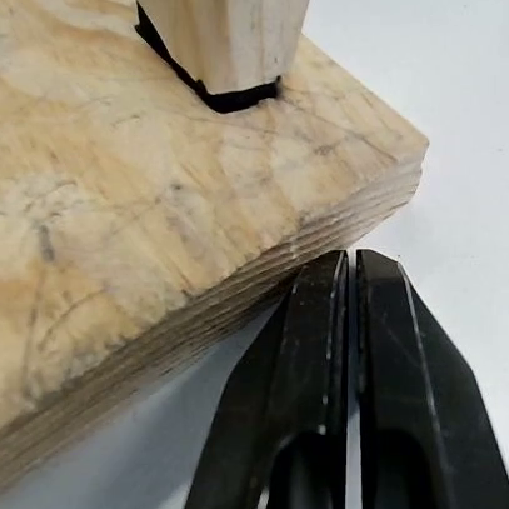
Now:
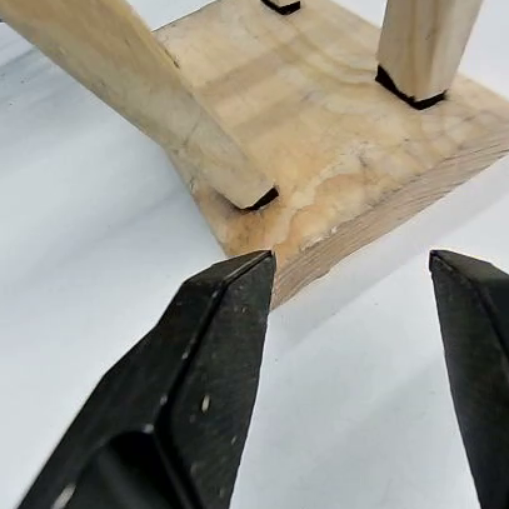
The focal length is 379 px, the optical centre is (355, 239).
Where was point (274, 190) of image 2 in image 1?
out of view
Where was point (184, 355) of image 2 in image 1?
on the gripper
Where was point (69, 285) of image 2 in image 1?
out of view
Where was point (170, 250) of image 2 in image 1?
out of view
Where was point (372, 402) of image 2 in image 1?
out of view
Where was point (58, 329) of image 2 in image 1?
out of view
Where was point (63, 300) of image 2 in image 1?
out of view
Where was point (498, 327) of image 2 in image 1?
on the gripper
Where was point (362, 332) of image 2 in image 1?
out of view
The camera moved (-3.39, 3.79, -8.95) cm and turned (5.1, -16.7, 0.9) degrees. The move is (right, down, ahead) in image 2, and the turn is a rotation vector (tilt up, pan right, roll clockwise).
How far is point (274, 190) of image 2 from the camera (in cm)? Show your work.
Same point in image 1: out of view, so can't triangulate
Estimated depth ≈ 16.2 cm
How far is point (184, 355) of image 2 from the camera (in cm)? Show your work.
Same point in image 1: it moves with the camera, so can't triangulate
Estimated depth ≈ 5.9 cm
